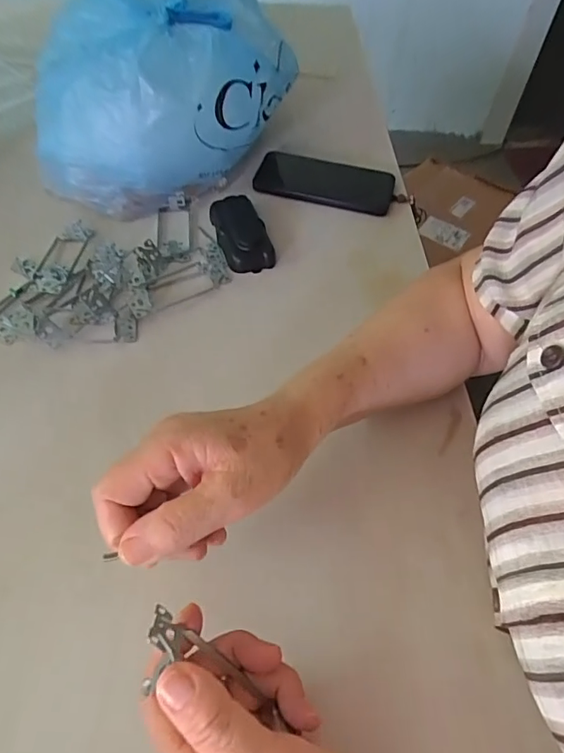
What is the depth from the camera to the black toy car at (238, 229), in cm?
54.2
